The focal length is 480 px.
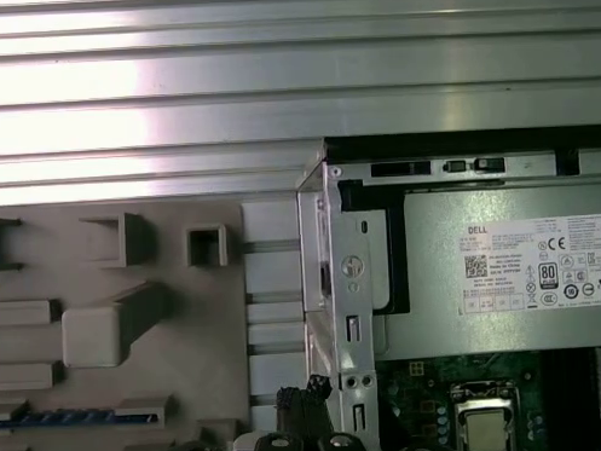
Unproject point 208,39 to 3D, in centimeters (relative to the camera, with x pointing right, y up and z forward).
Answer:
(-7.4, 14.9, 37.6)

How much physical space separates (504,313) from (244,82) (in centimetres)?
25.6

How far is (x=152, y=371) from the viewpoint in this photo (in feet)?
1.179

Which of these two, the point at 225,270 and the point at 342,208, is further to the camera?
the point at 225,270

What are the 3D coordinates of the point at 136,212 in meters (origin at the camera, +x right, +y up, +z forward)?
(-0.128, 0.010, 0.364)

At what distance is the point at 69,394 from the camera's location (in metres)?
0.353

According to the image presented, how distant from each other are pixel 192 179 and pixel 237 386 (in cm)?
16.4

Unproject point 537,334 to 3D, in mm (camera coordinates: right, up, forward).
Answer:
(110, -50, 228)

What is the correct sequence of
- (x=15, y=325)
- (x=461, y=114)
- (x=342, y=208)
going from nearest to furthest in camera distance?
(x=342, y=208)
(x=15, y=325)
(x=461, y=114)

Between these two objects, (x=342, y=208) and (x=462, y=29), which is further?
(x=462, y=29)

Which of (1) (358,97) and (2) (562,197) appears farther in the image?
(1) (358,97)

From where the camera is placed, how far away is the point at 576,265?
0.229m

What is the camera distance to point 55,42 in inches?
14.40

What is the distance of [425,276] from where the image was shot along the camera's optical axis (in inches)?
8.78

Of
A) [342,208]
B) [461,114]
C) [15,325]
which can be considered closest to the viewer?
[342,208]

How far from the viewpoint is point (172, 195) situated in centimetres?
37.0

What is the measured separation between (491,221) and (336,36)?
0.226 meters

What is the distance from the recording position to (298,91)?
38.0cm

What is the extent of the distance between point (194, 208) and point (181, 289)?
0.063m

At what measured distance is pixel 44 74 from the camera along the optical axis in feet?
1.196

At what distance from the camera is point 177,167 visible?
371 mm

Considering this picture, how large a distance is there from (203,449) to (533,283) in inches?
7.05

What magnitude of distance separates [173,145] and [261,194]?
0.079m
